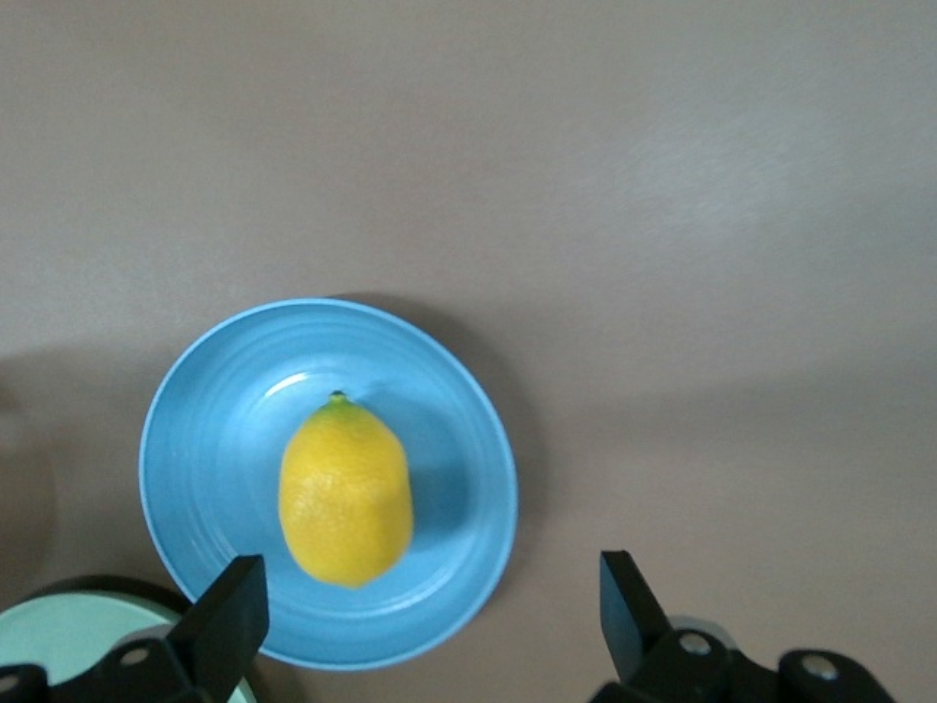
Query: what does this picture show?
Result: a yellow lemon sits on a round blue plate on a plain greyish-beige surface, with black gripper fingers at the bottom of the frame.
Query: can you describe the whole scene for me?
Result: a blue plate with a single yellow lemon on it rests on a smooth greyish-beige surface, left of centre. two black gripper fingers reach in from the bottom, and part of a pale green round object shows in the bottom left corner. the rest of the surface is empty, with some soft shadows and a faint shine at the upper right.
Query: does the blue plate at pixel (x=439, y=440) fall within 0.07 metres of gripper tips
Reply YES or NO.
Result: NO
